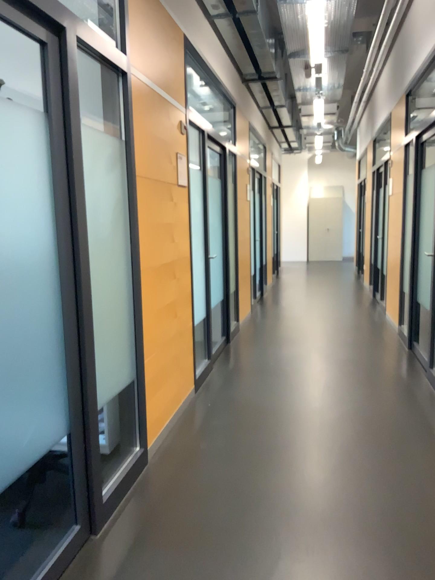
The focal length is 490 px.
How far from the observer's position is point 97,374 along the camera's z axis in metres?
2.31

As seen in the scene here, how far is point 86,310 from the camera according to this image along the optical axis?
1.99 m

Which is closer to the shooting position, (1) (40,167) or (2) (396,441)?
(1) (40,167)

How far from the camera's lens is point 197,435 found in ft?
9.98

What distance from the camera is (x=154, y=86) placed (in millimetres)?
2816

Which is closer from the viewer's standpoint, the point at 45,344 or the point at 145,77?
the point at 45,344

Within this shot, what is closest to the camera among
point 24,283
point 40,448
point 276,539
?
point 24,283

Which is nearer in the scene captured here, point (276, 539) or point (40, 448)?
point (40, 448)

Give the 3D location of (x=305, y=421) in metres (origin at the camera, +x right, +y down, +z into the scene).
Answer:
(0.58, 0.88, 3.21)

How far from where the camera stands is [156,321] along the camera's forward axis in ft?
9.51

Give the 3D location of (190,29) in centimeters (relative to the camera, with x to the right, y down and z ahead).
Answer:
(-20, -186, 350)

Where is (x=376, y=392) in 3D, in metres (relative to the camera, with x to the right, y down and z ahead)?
(1.20, 0.79, 3.71)

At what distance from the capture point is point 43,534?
211 cm

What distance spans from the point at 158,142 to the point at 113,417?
1.62 metres

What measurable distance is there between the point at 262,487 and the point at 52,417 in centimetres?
116

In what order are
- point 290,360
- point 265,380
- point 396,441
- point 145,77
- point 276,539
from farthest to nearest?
1. point 290,360
2. point 265,380
3. point 396,441
4. point 145,77
5. point 276,539

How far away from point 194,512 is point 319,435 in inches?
41.6

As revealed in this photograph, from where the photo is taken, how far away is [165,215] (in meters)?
3.03

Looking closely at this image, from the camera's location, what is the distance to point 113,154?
2.45 metres

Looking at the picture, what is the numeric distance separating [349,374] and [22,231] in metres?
3.19

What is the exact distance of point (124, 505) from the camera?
91.4 inches

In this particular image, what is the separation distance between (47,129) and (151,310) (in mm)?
1266

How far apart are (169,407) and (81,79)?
207cm
